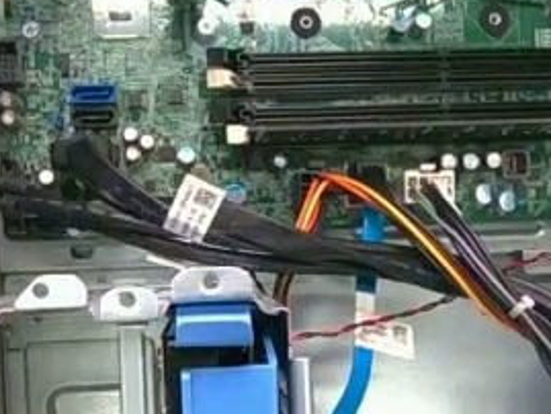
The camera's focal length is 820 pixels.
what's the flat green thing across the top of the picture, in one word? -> motherboard
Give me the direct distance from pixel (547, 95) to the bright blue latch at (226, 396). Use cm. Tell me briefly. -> Best guess: 21.2 cm.
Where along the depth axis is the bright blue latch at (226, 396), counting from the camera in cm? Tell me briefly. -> Roughly 17.4 cm.
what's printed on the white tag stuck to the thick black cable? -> a square code and small text
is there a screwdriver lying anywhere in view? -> no, there isn't
